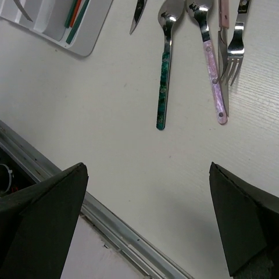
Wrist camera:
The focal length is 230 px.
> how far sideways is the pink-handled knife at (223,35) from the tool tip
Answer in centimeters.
right: 9 cm
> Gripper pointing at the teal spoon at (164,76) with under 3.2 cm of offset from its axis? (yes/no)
no
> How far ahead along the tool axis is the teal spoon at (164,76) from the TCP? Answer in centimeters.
approximately 21 cm
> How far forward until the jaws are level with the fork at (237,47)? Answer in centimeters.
approximately 21 cm
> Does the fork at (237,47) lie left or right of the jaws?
right
